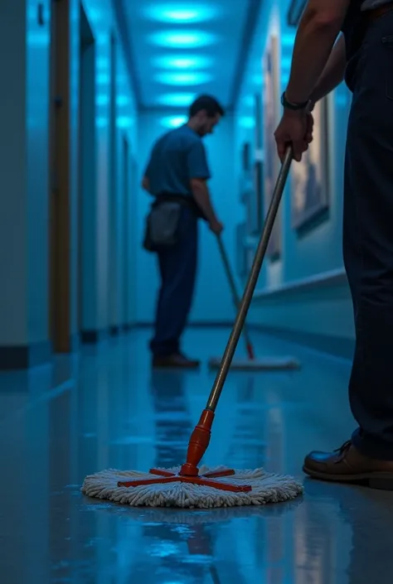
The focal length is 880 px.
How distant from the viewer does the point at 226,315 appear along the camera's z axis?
44.1ft

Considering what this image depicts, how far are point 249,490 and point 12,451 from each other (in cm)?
67

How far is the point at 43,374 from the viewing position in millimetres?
3840

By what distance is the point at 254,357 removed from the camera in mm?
4738

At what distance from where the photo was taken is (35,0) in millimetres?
4379

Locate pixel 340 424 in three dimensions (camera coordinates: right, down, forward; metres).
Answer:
(0.35, 0.32, 2.14)

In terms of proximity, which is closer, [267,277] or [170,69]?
[267,277]

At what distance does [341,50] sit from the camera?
165 centimetres

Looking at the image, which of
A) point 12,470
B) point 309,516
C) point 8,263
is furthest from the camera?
point 8,263

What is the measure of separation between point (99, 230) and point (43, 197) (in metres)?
3.33

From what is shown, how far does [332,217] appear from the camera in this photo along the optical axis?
4859 mm

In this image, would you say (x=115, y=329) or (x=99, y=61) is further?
(x=115, y=329)

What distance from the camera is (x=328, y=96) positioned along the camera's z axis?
16.0ft

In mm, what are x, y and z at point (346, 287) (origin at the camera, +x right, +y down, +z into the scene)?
(745, -21, 4352)

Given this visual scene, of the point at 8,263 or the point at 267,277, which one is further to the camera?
the point at 267,277

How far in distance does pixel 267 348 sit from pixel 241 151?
20.4ft

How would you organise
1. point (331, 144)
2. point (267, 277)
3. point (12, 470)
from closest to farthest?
point (12, 470), point (331, 144), point (267, 277)

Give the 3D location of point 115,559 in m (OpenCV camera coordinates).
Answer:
(-0.09, 0.29, 0.95)

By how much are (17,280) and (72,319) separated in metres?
1.85

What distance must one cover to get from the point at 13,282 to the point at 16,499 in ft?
9.46

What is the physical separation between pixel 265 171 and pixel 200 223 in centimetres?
414

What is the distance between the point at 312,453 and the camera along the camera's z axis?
60.3 inches

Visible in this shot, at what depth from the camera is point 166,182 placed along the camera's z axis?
4422 millimetres
